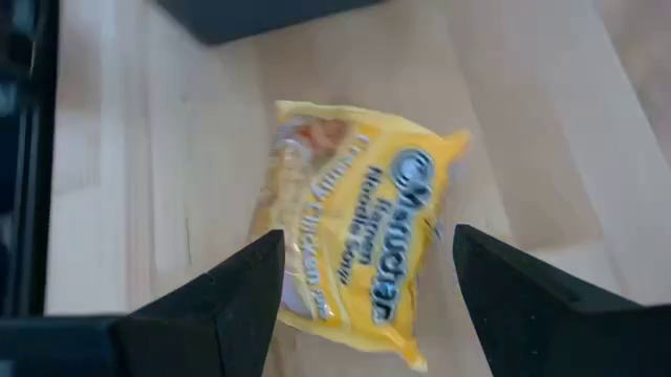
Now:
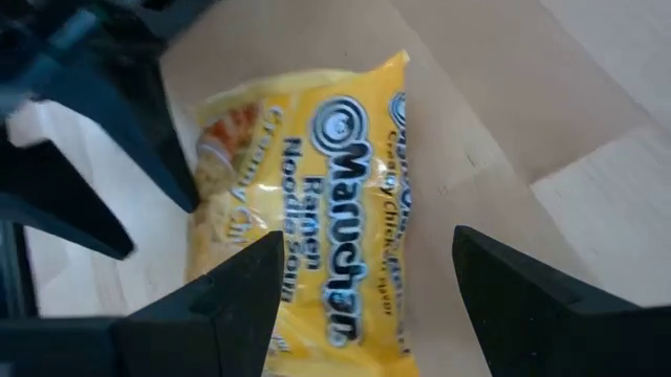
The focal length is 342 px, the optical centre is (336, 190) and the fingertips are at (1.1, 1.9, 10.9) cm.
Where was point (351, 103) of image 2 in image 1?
[426, 157]
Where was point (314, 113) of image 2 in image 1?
[396, 153]
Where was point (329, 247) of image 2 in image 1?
[380, 252]
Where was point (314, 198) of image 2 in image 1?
[379, 214]
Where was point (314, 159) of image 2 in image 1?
[388, 187]
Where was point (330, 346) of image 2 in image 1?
[371, 321]
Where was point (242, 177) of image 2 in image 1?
[321, 180]
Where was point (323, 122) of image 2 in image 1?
[401, 161]
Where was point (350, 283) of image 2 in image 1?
[394, 280]
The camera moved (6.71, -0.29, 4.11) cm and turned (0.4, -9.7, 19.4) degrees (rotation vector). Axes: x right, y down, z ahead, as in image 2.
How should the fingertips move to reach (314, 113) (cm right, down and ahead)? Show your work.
Same point in image 1: (396, 153)
Lens distortion: small
With the camera's turn undone = (396, 153) rotated by (-0.4, 9.7, -19.4) degrees = (441, 125)
Shift in x = 441 - 314 = 127 px
Pixels from centre = 441 - 336 = 105 px
Depth = (focal length * move right - pixels from centre * move ahead) / shift = (342 * 6.71 - 105 * 4.11) / 127 = (2294.82 - 431.55) / 127 = 1863.27 / 127 = 14.7 cm
Right of the camera = (x - centre x) * depth / focal length = (314 - 336) * 14.7 / 342 = -0.9 cm
Down from the camera = (y - centre y) * depth / focal length = (113 - 190) * 14.7 / 342 = -3.3 cm
From the fingertips = (right, down, depth) - fingertips = (-0.9, -3.3, 14.7) - (1.1, 1.9, 10.9) = (-2.0, -5.2, 3.8) cm
Between the fingers? no
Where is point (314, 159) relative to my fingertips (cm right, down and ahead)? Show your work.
Same point in image 1: (388, 187)
Lens distortion: small
With the camera's turn undone = (388, 187) rotated by (-0.4, 9.7, -19.4) degrees = (444, 161)
Shift in x = 444 - 314 = 130 px
Pixels from centre = 444 - 336 = 108 px
Depth = (focal length * move right - pixels from centre * move ahead) / shift = (342 * 6.71 - 108 * 4.11) / 130 = (2294.82 - 443.88) / 130 = 1850.94 / 130 = 14.2 cm
Right of the camera = (x - centre x) * depth / focal length = (314 - 336) * 14.2 / 342 = -0.9 cm
Down from the camera = (y - centre y) * depth / focal length = (159 - 190) * 14.2 / 342 = -1.3 cm
From the fingertips = (right, down, depth) - fingertips = (-0.9, -1.3, 14.2) - (1.1, 1.9, 10.9) = (-2.0, -3.2, 3.3) cm
Between the fingers? no
